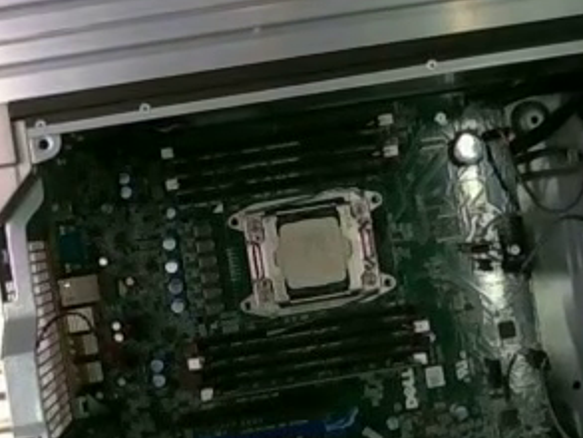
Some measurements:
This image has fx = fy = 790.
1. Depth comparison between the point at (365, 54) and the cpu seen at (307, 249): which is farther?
cpu seen at (307, 249)
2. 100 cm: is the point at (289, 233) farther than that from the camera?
no
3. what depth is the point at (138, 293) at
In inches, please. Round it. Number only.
20
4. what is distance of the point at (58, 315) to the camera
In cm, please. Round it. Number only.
47
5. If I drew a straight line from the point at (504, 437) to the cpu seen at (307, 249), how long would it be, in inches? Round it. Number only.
7
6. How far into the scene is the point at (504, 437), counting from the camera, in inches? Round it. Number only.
21
